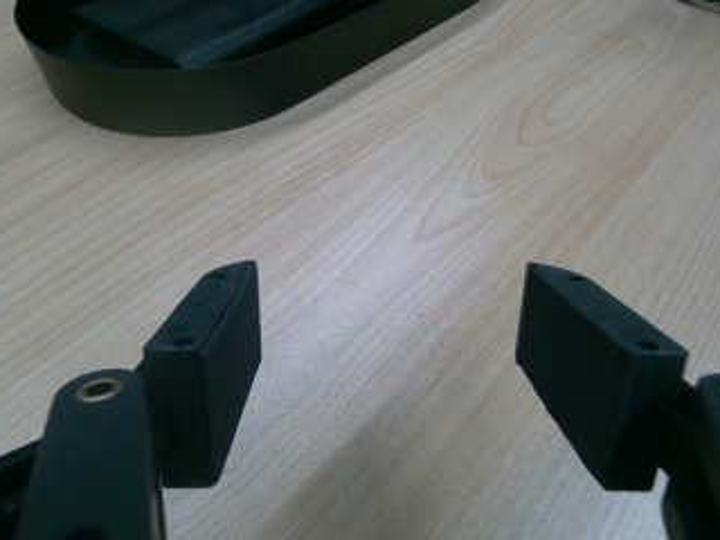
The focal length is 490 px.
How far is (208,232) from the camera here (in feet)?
0.585

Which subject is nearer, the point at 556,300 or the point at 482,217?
the point at 556,300

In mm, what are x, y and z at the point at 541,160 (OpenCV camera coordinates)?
(77, -47, 210)

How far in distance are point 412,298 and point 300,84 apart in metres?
0.120

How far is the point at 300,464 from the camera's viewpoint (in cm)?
12.9

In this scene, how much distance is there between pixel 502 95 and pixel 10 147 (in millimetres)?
226

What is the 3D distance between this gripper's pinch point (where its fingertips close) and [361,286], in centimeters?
5.2

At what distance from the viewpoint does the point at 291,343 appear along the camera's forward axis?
151mm

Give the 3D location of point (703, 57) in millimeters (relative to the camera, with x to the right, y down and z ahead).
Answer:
(185, -115, 267)

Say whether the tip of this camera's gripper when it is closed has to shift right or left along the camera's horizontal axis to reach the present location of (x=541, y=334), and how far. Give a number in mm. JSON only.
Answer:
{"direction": "right", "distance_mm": 29}

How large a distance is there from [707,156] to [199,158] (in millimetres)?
219

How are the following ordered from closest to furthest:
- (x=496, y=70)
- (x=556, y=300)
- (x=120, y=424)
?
(x=120, y=424) < (x=556, y=300) < (x=496, y=70)

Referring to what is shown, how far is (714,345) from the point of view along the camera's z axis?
15.6 cm

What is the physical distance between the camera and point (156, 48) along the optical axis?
0.706 ft

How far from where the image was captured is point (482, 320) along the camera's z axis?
15.9cm

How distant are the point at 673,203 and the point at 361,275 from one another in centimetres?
13.0

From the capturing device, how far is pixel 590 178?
0.203m

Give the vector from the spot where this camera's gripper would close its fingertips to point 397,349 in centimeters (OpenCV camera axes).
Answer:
(0.5, 1.7, 3.8)

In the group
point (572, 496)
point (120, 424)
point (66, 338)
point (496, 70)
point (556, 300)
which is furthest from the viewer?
point (496, 70)

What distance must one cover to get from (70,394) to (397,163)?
165 millimetres

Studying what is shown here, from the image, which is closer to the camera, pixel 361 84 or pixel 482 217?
pixel 482 217

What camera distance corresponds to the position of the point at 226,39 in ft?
0.731

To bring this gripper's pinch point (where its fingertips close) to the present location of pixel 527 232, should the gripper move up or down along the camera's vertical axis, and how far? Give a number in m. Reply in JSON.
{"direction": "up", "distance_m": 0.021}

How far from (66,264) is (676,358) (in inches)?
6.95

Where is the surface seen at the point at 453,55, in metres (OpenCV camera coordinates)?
(0.050, -0.116, 0.264)

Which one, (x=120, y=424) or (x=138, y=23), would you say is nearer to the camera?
(x=120, y=424)

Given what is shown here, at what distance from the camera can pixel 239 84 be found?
0.664ft
